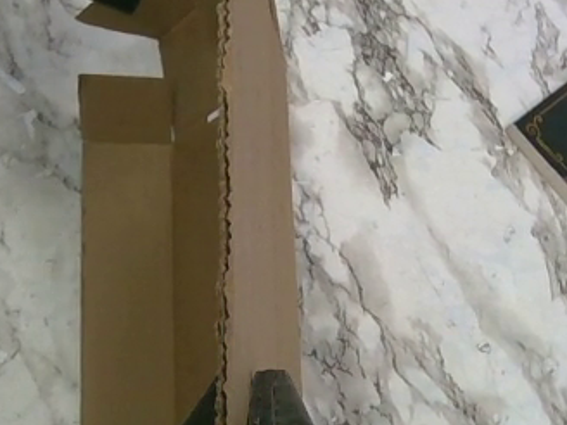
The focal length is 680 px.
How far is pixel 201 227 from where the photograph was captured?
34.2 centimetres

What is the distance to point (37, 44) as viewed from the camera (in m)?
0.397

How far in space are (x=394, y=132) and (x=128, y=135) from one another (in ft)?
0.556

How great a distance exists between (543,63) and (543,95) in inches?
1.11

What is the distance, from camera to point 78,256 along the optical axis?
0.353 m

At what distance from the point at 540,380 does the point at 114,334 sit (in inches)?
9.74

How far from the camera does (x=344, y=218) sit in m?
0.404

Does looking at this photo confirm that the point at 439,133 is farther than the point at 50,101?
Yes

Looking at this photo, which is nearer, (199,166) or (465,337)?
(199,166)

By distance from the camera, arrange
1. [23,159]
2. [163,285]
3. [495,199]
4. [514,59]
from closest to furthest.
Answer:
1. [163,285]
2. [23,159]
3. [495,199]
4. [514,59]

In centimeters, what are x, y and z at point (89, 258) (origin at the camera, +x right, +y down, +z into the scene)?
(-9.8, 2.3, 34.2)

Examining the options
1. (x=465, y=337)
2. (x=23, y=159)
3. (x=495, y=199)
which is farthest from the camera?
(x=495, y=199)

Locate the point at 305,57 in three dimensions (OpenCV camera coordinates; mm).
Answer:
(14, -96, 443)

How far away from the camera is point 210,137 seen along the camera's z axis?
34.9 centimetres

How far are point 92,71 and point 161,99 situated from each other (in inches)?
2.52

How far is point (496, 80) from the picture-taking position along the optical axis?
480 mm

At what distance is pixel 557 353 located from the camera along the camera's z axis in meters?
0.405

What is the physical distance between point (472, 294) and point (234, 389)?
0.327m

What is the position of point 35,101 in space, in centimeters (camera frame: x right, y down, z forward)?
(-13.6, -6.0, 38.3)

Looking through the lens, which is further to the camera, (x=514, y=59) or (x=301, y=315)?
(x=514, y=59)

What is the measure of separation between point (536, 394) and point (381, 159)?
0.169m

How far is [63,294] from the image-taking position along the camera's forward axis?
0.343 m

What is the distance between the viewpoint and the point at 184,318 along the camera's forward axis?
335mm
